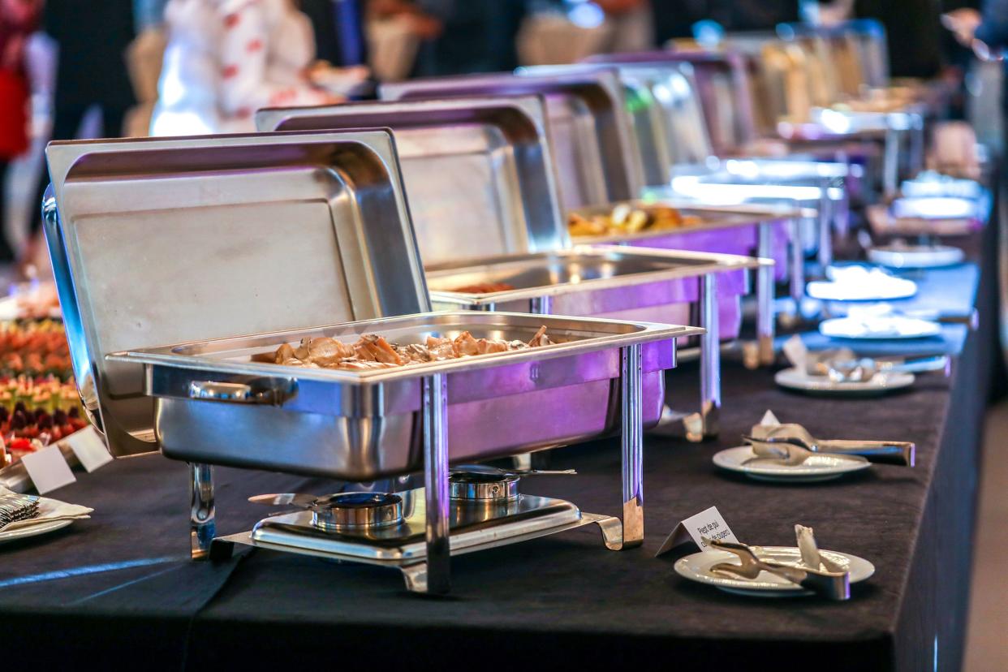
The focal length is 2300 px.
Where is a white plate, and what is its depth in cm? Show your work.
Pixel: (763, 580)
Edges: (677, 572), (874, 570)
Size in the image = sqrt((874 - 677)^2 + (572 - 570)^2) = 197 px
Actual size: about 18.5 cm
Depth = focal length * actual size / size in the image = 2300 * 18.5 / 197 = 216.0 cm
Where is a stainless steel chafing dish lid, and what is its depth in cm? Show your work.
Pixel: (221, 249)
Edges: (61, 291), (402, 200)
Size in the image = sqrt((402 - 61)^2 + (291 - 200)^2) = 353 px
Actual size: about 39.7 cm
Depth = focal length * actual size / size in the image = 2300 * 39.7 / 353 = 258.7 cm
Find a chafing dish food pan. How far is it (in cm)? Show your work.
Pixel: (391, 400)
Edges: (157, 412), (674, 364)
Size in the image = sqrt((674 - 157)^2 + (412 - 364)^2) = 519 px
Actual size: about 48.6 cm
Depth = focal length * actual size / size in the image = 2300 * 48.6 / 519 = 215.4 cm
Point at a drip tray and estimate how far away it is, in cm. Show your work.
Pixel: (411, 528)
Edges: (221, 540), (605, 516)
Size in the image = sqrt((605 - 221)^2 + (540 - 516)^2) = 385 px
Actual size: about 37.2 cm
Depth = focal length * actual size / size in the image = 2300 * 37.2 / 385 = 222.2 cm
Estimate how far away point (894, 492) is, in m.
2.508
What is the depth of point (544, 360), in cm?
217.7
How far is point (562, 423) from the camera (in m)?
2.232
